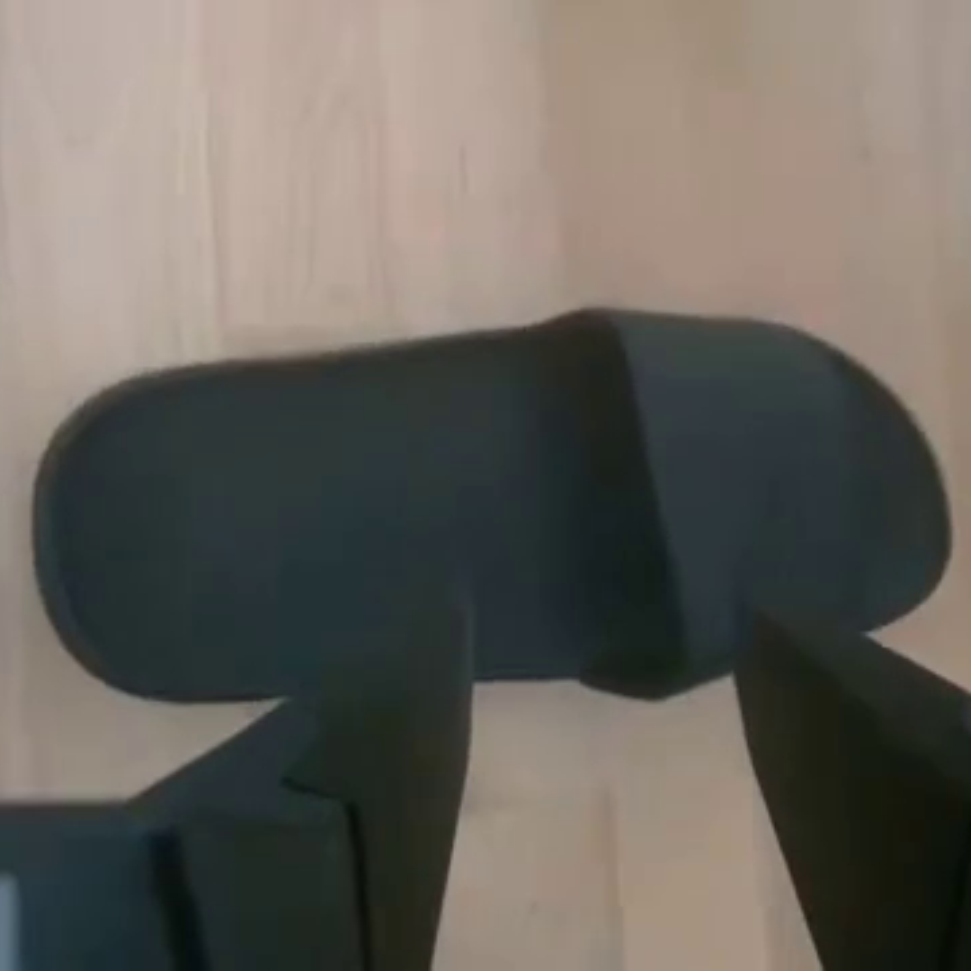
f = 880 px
Operator: Let's figure out how wide the black slide at <594, 462> is.
Robot: 0.081 metres.
Operator: the depth at the black slide at <594, 462>?
Robot: 0.199 metres.
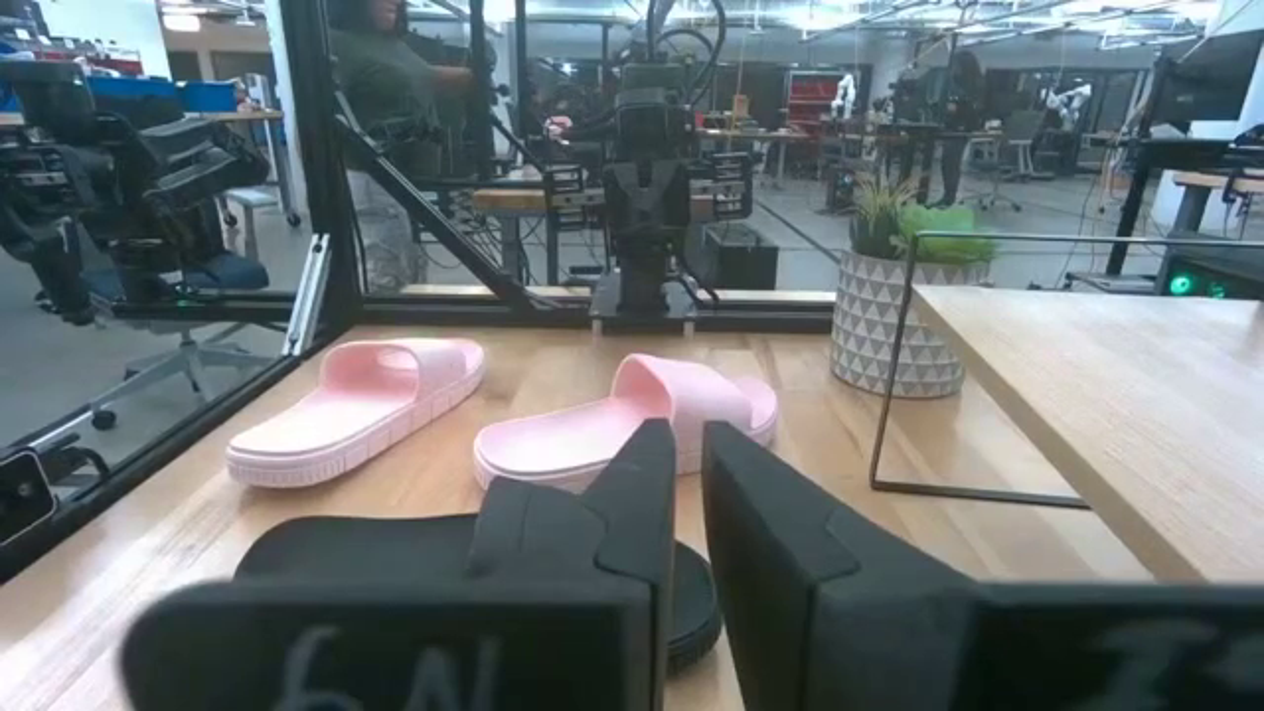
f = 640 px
Operator: the depth at the wide strap at <700, 394>?
Robot: 0.455 metres.
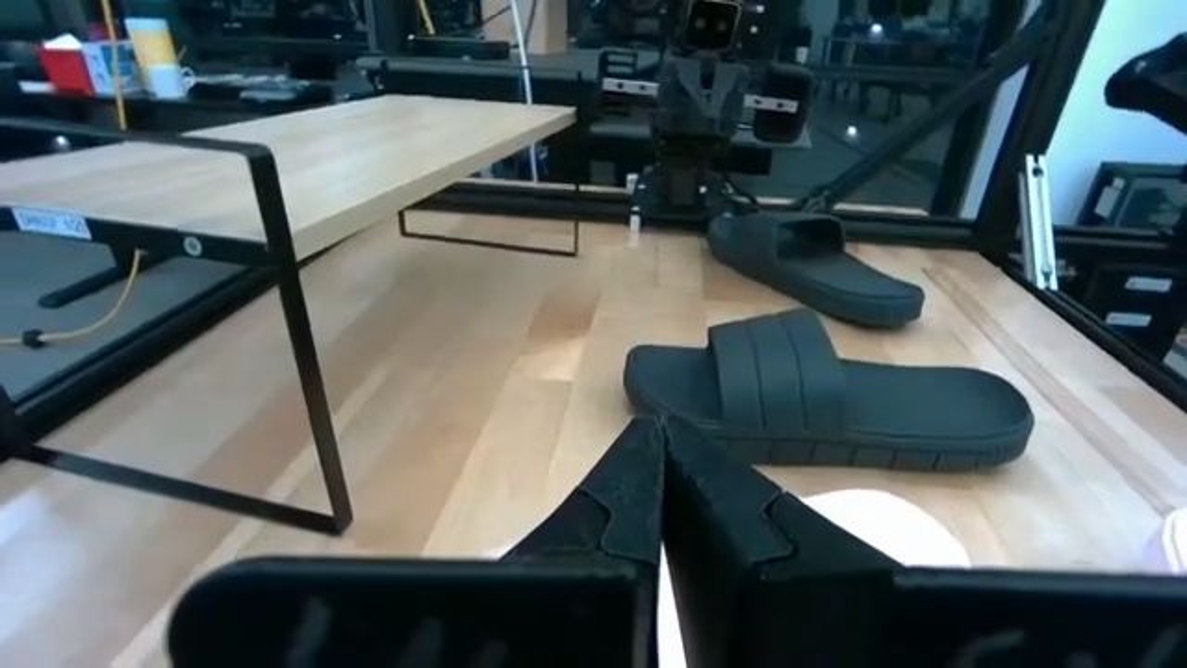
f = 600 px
Operator: the depth at the wide strap at <781, 372>?
Robot: 0.336 metres.
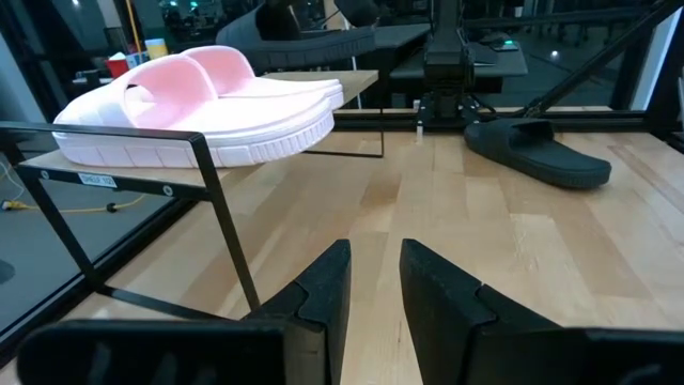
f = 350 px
Operator: the depth at the black slide at <511, 140>?
Robot: 0.539 metres.
